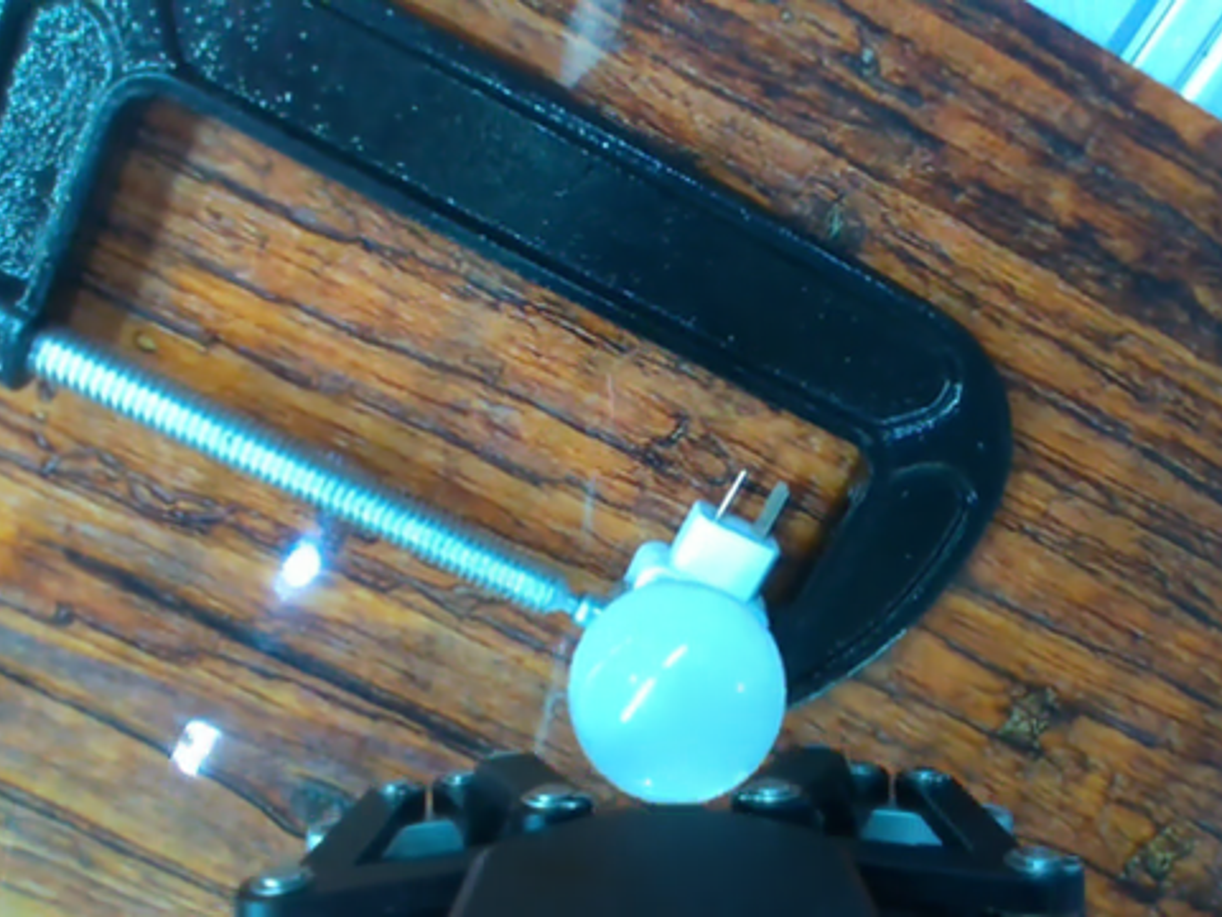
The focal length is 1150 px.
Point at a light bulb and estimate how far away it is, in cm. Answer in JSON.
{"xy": [673, 666], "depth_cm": 24.9}
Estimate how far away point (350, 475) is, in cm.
32.4
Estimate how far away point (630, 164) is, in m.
0.30
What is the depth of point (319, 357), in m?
0.33
